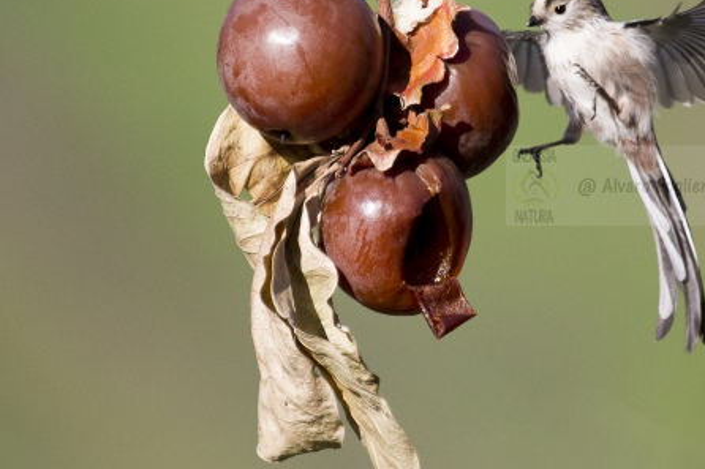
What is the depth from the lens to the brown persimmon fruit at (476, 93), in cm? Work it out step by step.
Opposite edges: (456, 14), (509, 146)
Actual span parallel to the image plane ≈ 5.2 cm
Span in the image = √((509 − 456)² + (146 − 14)²) = 142 px
Focal length ≈ 11880 px
Distance from the camera = focal length × actual span / span in the image = 11880 × 5.2 / 142 = 435.0 cm
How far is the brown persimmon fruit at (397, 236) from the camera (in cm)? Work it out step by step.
Opposite edges: (438, 156), (438, 339)
Actual span parallel to the image plane ≈ 6.7 cm
Span in the image = 339 − 156 = 183 px
Distance from the camera = focal length × actual span / span in the image = 11880 × 6.7 / 183 = 435.0 cm
